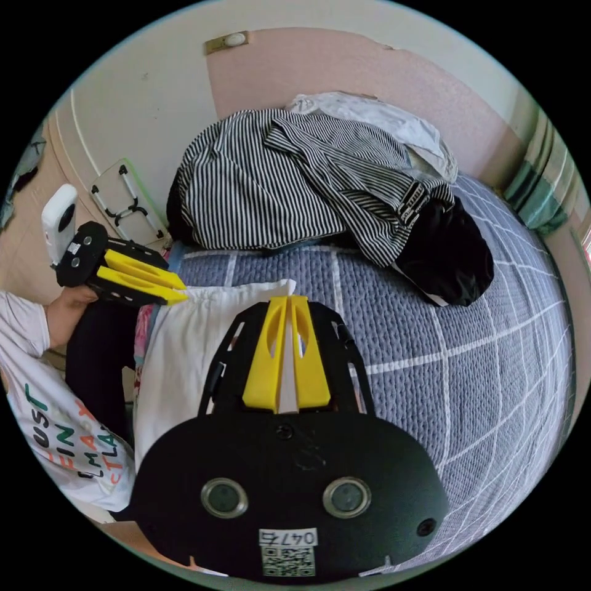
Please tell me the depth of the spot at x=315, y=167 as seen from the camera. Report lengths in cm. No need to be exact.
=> ~20 centimetres
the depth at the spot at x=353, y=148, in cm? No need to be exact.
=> ~23 centimetres
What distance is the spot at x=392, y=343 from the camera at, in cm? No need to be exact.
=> ~19 centimetres
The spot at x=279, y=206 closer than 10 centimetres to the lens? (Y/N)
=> N
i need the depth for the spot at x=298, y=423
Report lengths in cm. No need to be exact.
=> ~5 centimetres
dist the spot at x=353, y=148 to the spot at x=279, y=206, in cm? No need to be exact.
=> ~20 centimetres
